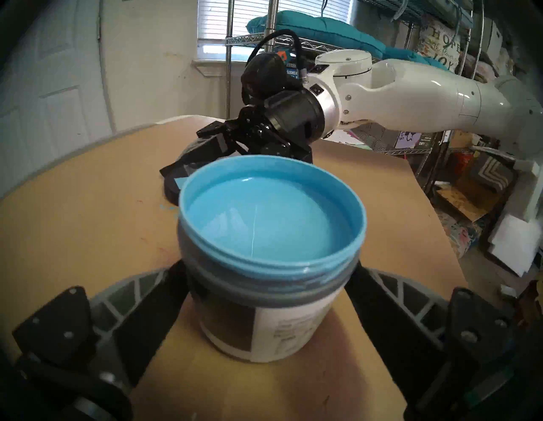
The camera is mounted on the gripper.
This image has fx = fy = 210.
Of the spot at pixel (97,185) and the spot at pixel (146,335), the one nearer the lens is the spot at pixel (146,335).
The range from the camera to the spot at pixel (358,84) is 9.2 in.
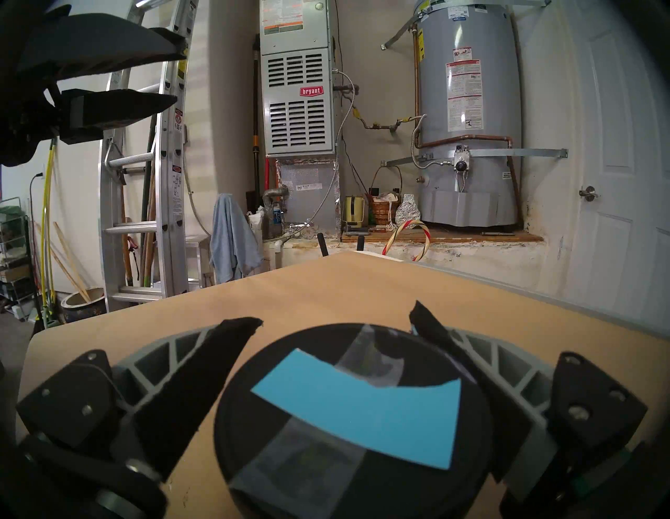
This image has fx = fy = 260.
Of the spot at pixel (200,54) and the spot at pixel (135,249), the one nearer the lens is the spot at pixel (200,54).
The range from the camera to the spot at pixel (383,200) is 62.5 in.
